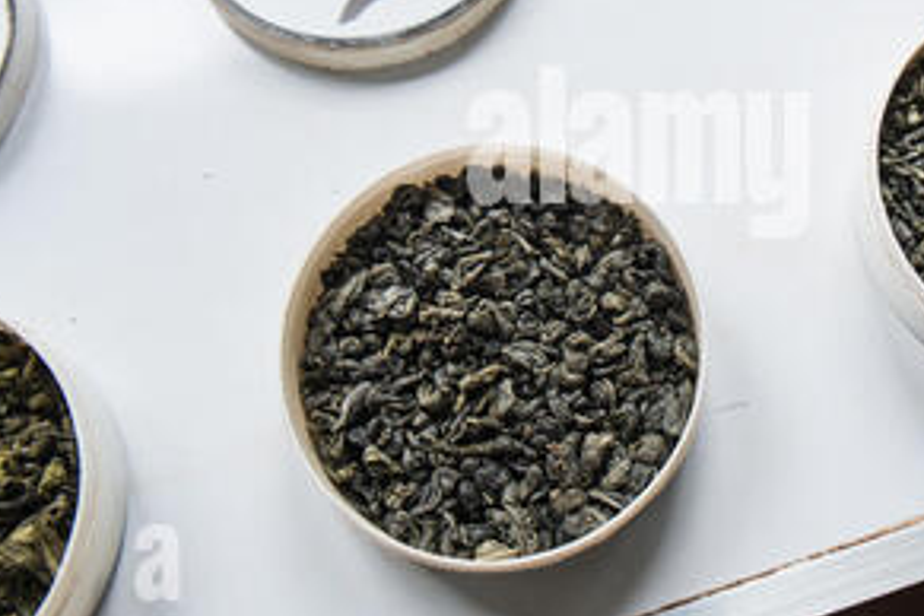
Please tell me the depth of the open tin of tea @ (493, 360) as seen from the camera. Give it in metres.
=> Close to 0.397 metres.
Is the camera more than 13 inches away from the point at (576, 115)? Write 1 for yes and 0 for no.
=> 1
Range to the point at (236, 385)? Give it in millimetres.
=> About 404 millimetres.
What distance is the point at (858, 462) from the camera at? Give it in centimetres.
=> Its depth is about 40.4 centimetres.
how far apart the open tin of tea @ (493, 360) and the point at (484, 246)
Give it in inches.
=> 1.0 inches or so.
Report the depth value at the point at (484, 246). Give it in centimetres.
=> Approximately 40.4 centimetres.
